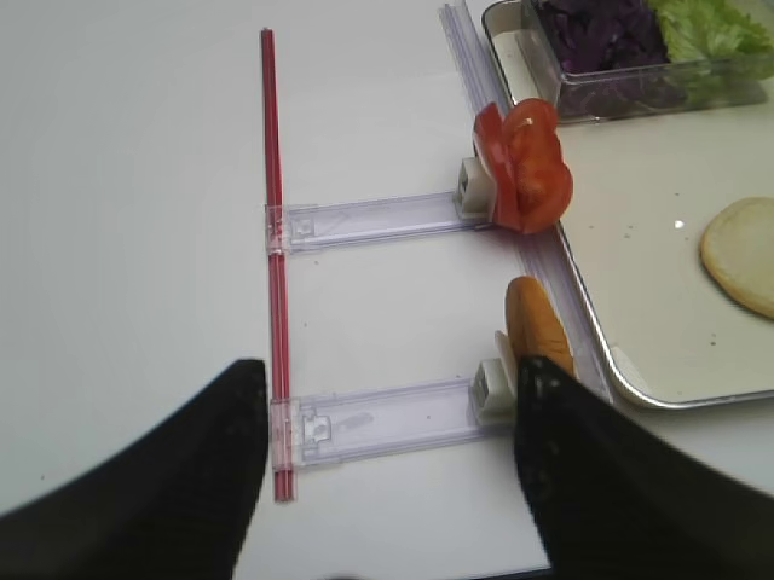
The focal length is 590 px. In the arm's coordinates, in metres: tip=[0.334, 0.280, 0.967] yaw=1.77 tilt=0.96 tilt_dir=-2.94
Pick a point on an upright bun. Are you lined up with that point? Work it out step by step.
Upright bun: pixel (538, 332)
Where the gripper would land, going straight down: (386, 554)
Error right in the picture ≈ 0.066 m
Error up in the picture ≈ 0.074 m
Picture right, in the arm's axes = (cos(yaw), sin(yaw)) = (cos(1.77), sin(1.77)) = (-0.198, 0.980)
Picture up, in the arm's axes = (-sin(yaw), cos(yaw)) = (-0.980, -0.198)
Move = error right × picture right + error up × picture up = 0.066 × (-0.198, 0.980) + 0.074 × (-0.980, -0.198) = (-0.086, 0.050) m
Goal = tip + move = (0.334, 0.280) + (-0.086, 0.050) = (0.248, 0.330) m
Distance to move = √((-0.086)² + 0.050²) = 0.099 m
Lined up (within 0.02 m)? 0.099 ≥ 0.02, so no
